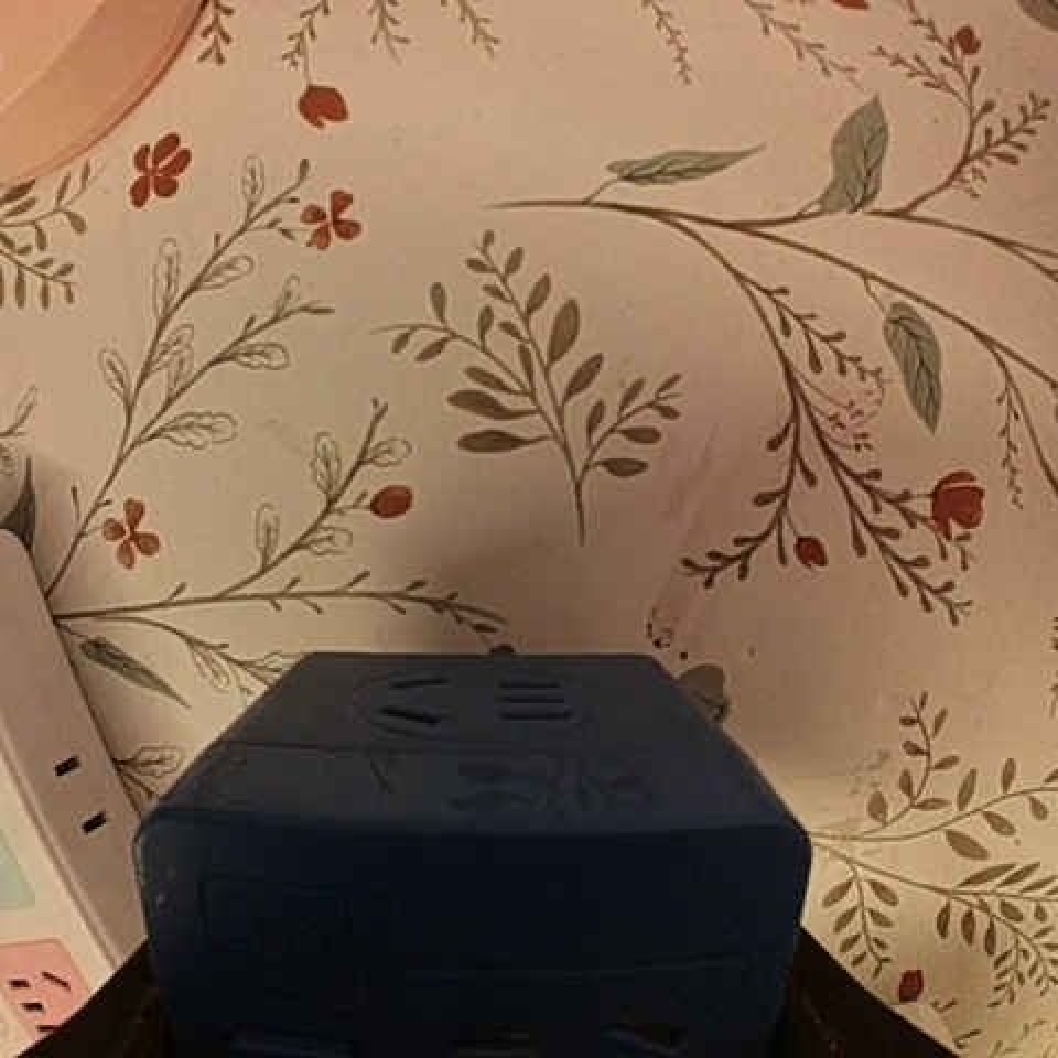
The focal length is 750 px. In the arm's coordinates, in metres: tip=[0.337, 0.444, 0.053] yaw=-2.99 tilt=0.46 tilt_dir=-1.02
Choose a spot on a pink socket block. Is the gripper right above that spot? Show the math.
Pink socket block: pixel (40, 979)
Going straight down, the gripper lands at: (512, 800)
Offset right in the image: about -0.098 m
Offset up in the image: about -0.044 m
Image right, in the arm's axes = (cos(yaw), sin(yaw)) = (cos(-2.99), sin(-2.99)) = (-0.989, -0.151)
Image up, in the arm's axes = (-sin(yaw), cos(yaw)) = (0.151, -0.989)
Move = offset right * image right + offset up * image up = -0.098 * (-0.989, -0.151) + (-0.044) * (0.151, -0.989) = (0.090, 0.058) m
Goal = tip + move = (0.337, 0.444) + (0.090, 0.058) = (0.427, 0.502) m
Distance to move = sqrt(0.090^2 + 0.058^2) = 0.107 m
Lined up (within 0.02 m)? 0.107 >= 0.02, so no
